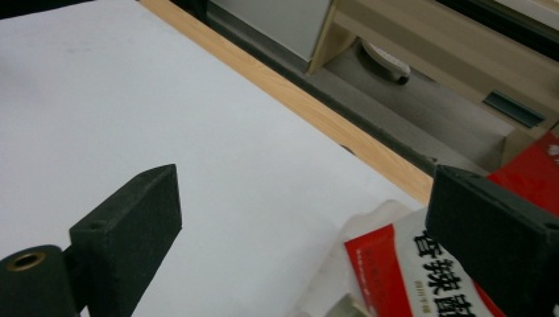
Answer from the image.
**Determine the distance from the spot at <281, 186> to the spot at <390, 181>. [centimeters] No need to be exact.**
17 cm.

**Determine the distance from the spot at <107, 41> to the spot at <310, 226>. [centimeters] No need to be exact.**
45 cm.

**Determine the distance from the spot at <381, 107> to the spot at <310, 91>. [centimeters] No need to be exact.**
41 cm.

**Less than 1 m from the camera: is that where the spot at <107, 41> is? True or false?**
True.

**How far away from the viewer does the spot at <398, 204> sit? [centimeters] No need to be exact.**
29 cm.

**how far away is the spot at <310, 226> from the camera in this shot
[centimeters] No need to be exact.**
35 cm.

